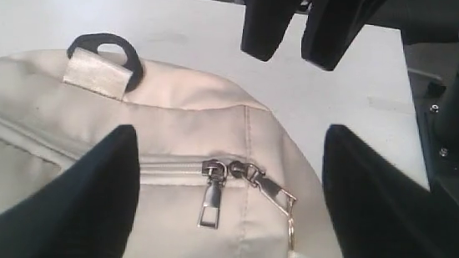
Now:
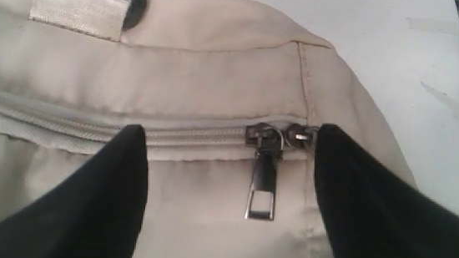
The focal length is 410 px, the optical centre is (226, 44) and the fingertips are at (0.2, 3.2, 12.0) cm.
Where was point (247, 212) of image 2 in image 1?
[199, 222]
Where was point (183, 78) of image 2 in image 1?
[163, 128]
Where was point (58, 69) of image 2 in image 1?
[78, 117]
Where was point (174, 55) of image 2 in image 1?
[159, 112]
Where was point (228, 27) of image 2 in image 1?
[198, 94]
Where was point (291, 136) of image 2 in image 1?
[232, 168]
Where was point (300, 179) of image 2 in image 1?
[238, 200]
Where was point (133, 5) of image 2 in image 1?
[133, 75]
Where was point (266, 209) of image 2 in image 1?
[213, 220]
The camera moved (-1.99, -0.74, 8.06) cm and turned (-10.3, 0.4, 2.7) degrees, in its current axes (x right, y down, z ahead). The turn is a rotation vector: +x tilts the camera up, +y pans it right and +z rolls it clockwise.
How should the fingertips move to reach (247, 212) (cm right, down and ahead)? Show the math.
Same point in image 1: (199, 222)
Lens distortion: small
Without the rotation = (199, 222) rotated by (10.3, -0.4, -2.7) degrees = (204, 141)
Shift in y = 141 - 212 = -71 px
Pixels from centre = 141 - 44 = 97 px
Depth = (focal length * move down - pixels from centre * move ahead) / shift = (410 * (-0.74) - 97 * 8.06) / (-71) = (-303.4 - 781.82) / (-71) = -1085.22 / (-71) = 15.3 cm
Right of the camera = (x - centre x) * depth / focal length = (247 - 226) * 15.3 / 410 = 0.8 cm
Down from the camera = (y - centre y) * depth / focal length = (212 - 44) * 15.3 / 410 = 6.3 cm
Offset = (right, down, depth) - fingertips = (0.8, 6.3, 15.3) - (0.2, 3.2, 12.0) = (0.6, 3.1, 3.3) cm
If I closed now, would that point be between the fingertips? no
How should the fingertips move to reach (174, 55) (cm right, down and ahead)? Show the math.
Same point in image 1: (159, 112)
Lens distortion: small, but the point shifts too little to triangulate reliably
Depth ~ 17.6 cm
Right of the camera = (x - centre x) * depth / focal length = (174 - 226) * 17.6 / 410 = -2.2 cm
Down from the camera = (y - centre y) * depth / focal length = (55 - 44) * 17.6 / 410 = 0.5 cm
Offset = (right, down, depth) - fingertips = (-2.2, 0.5, 17.6) - (0.2, 3.2, 12.0) = (-2.4, -2.7, 5.6) cm
If I closed now, would that point be between the fingertips? no
